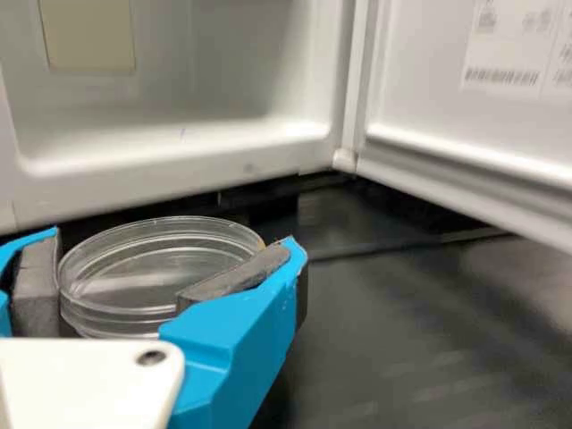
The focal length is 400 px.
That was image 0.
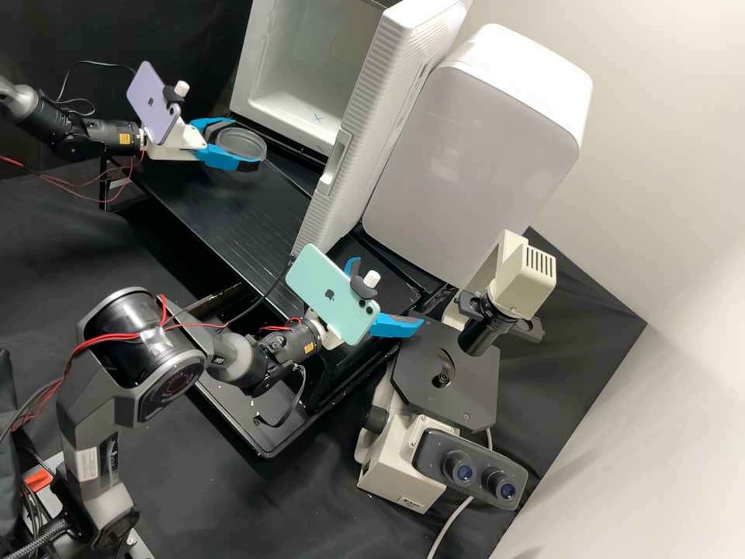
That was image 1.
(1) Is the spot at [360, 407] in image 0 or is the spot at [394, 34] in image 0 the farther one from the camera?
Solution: My answer is the spot at [394, 34] in image 0.
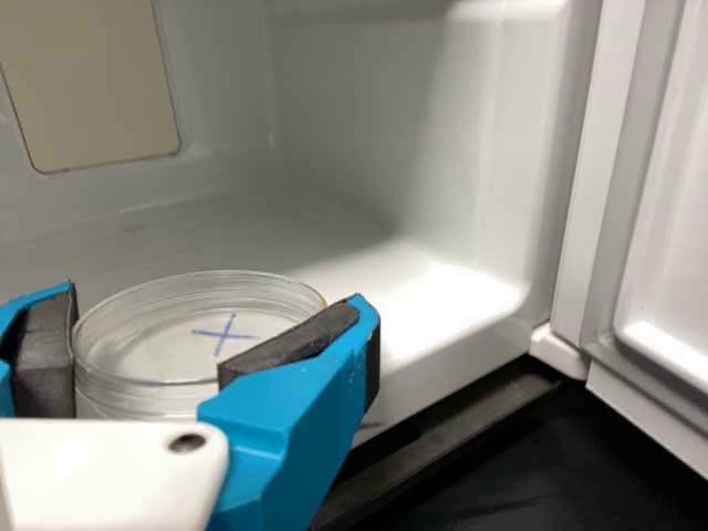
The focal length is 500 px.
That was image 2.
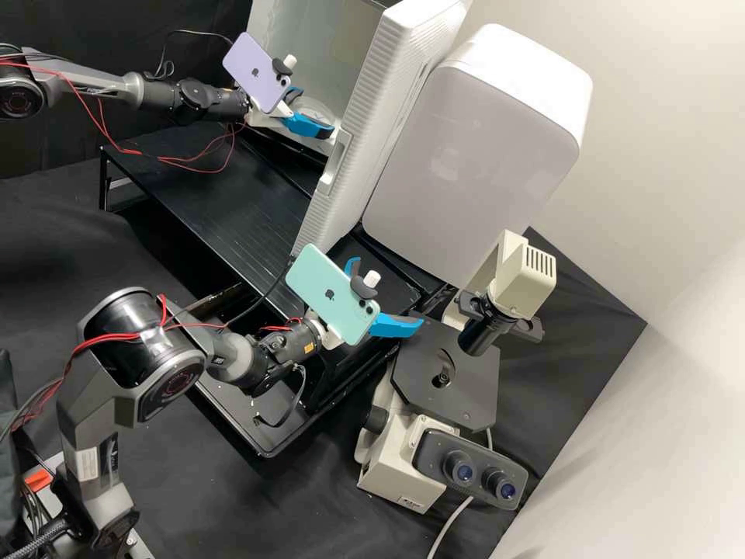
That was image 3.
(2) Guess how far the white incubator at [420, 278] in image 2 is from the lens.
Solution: Depth: 0.273 m.
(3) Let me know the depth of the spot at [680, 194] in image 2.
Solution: About 0.172 m from the camera.
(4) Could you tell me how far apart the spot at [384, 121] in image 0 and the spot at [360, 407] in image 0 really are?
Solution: Just about 0.244 m.
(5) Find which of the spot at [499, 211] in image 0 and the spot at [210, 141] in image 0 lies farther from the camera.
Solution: I'd go with the spot at [210, 141] in image 0.
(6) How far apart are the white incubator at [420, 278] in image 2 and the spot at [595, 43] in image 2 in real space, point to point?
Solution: Close to 0.136 m.
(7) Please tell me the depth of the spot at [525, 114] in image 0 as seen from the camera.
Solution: Its depth is about 0.245 m.
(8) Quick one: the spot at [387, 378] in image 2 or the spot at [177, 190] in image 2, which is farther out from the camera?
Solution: That would be the spot at [177, 190] in image 2.
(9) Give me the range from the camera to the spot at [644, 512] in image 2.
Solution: Somewhere near 0.215 m.
